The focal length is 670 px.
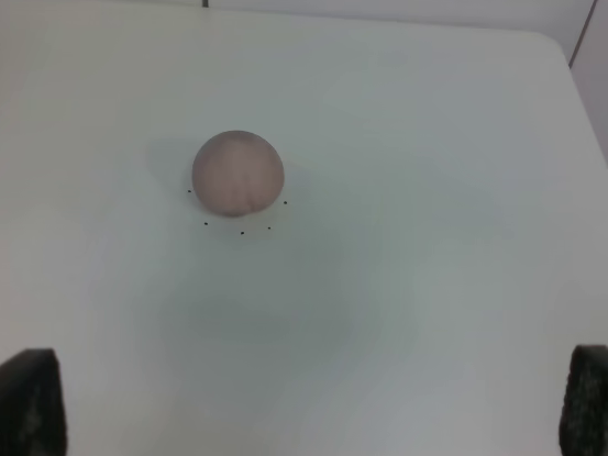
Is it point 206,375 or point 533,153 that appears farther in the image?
point 533,153

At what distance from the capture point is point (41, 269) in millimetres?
462

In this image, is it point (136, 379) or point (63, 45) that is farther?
point (63, 45)

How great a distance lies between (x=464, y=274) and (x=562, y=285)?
2.74 inches

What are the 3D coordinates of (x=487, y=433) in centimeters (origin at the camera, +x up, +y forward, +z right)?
(-12.3, 40.8, 11.0)

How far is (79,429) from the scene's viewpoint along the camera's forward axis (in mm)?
390

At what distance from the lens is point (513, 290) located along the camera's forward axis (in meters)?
0.481

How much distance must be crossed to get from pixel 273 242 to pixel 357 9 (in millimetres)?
332

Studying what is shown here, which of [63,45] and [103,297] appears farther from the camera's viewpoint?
[63,45]

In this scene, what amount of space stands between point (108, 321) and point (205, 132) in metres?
0.197

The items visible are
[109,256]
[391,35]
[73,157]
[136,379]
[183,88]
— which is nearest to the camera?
[136,379]

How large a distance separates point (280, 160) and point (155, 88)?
0.168 meters

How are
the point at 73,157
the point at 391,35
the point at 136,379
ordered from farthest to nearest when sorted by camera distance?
the point at 391,35
the point at 73,157
the point at 136,379

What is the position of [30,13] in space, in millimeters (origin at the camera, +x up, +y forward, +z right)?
(212, 663, -270)

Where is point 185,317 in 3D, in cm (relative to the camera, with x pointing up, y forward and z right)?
(-5.9, 44.5, -7.9)

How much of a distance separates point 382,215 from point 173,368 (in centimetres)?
19.9

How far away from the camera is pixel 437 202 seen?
532mm

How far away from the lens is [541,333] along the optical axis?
459 mm

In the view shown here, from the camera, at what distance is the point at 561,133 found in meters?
0.601

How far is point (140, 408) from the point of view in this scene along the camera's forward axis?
0.401 metres

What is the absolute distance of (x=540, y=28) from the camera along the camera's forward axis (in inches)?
28.40

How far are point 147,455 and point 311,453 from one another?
0.094 metres

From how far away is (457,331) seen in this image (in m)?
0.454
